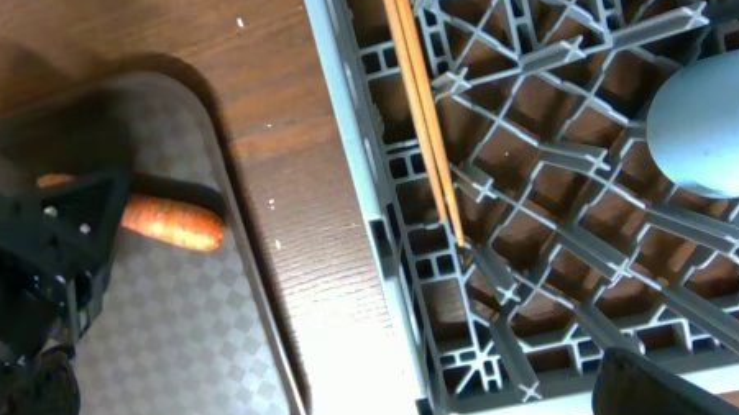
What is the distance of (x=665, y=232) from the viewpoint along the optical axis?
1.149ft

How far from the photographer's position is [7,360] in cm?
23.9

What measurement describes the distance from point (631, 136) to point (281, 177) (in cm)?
21.7

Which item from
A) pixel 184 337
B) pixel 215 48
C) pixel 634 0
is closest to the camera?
pixel 634 0

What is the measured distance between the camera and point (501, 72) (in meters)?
0.320

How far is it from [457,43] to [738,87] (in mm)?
145

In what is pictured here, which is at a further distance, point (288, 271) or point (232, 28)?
point (288, 271)

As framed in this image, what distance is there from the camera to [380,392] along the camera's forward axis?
38.1 centimetres

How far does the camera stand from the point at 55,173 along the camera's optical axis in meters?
0.360

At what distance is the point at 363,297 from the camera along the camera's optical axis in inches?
14.53

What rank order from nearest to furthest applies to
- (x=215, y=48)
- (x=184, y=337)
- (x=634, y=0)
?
(x=634, y=0) → (x=215, y=48) → (x=184, y=337)

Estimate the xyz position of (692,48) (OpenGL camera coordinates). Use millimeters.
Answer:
(182, 91, -316)

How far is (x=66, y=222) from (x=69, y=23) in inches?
5.82

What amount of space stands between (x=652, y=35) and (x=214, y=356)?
1.103ft

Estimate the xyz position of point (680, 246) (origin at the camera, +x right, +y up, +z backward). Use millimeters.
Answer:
(194, -25, -350)

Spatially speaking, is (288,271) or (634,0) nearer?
(634,0)

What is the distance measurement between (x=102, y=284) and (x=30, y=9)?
0.204 metres

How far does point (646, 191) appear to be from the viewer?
0.342 metres

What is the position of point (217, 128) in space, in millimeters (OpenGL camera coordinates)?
(-103, 53, -353)

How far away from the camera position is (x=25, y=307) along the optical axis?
0.842 feet

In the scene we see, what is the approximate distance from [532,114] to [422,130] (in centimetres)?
7.2

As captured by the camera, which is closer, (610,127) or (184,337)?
(610,127)

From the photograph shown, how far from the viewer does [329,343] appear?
0.376 metres
